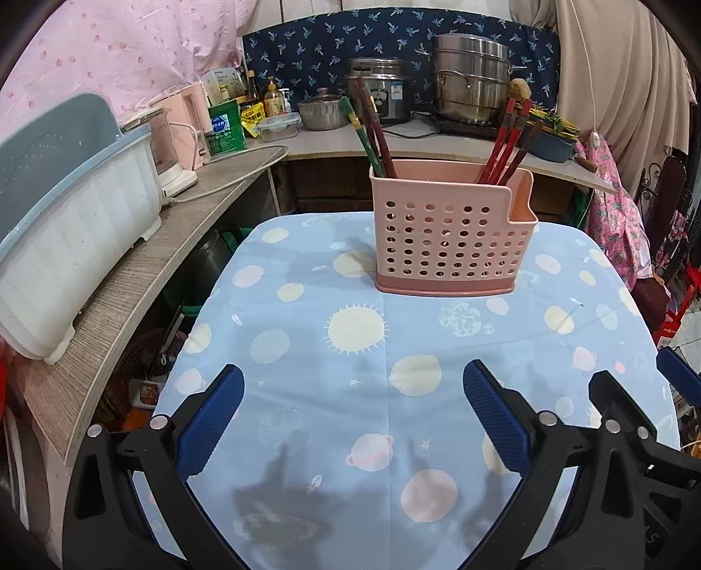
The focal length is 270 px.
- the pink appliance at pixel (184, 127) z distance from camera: 20 inches
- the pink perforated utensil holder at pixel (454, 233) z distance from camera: 10 inches
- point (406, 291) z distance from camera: 13 inches
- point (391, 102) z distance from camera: 31 inches
